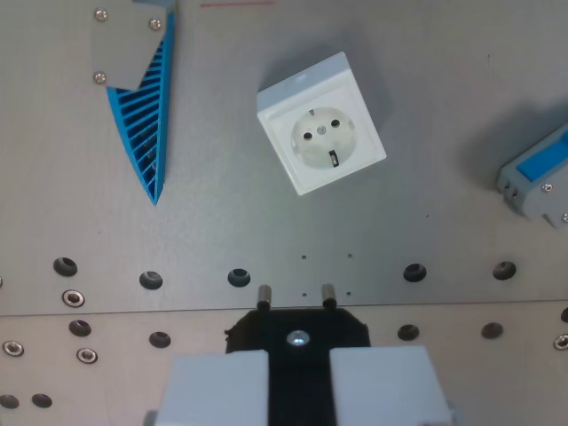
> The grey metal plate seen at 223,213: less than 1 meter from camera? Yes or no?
yes
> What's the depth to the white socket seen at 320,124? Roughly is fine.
Along the camera's viewing axis, the white socket seen at 320,124 is 0.34 meters out.
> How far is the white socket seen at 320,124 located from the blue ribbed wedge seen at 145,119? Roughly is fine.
Taking depth into account, the white socket seen at 320,124 and the blue ribbed wedge seen at 145,119 are 0.11 meters apart.
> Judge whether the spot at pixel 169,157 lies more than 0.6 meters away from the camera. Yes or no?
no
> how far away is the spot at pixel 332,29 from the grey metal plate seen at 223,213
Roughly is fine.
Straight-line distance, the grey metal plate seen at 223,213 to the spot at pixel 332,29: 0.15 meters.
